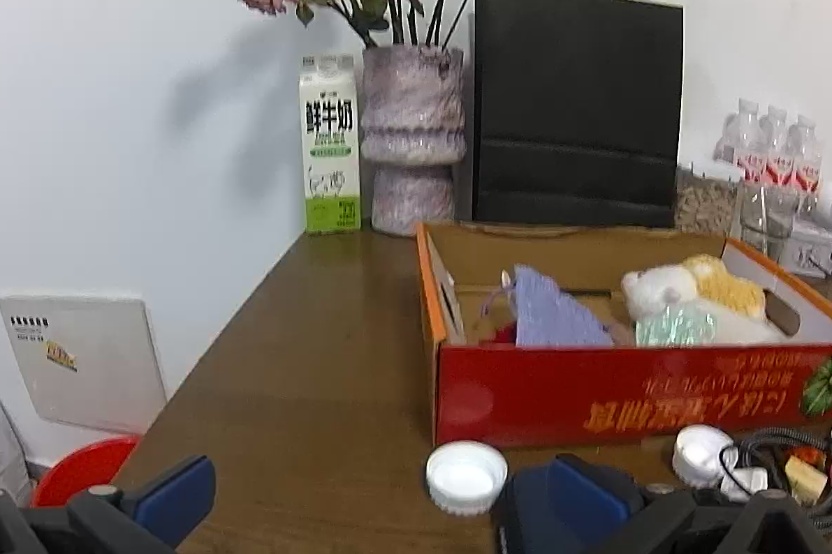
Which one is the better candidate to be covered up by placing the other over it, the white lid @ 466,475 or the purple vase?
The white lid
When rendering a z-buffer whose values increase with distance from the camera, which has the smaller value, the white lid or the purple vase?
The white lid
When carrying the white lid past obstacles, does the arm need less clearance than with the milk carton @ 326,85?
Yes
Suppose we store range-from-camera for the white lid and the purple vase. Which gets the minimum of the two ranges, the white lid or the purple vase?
The white lid
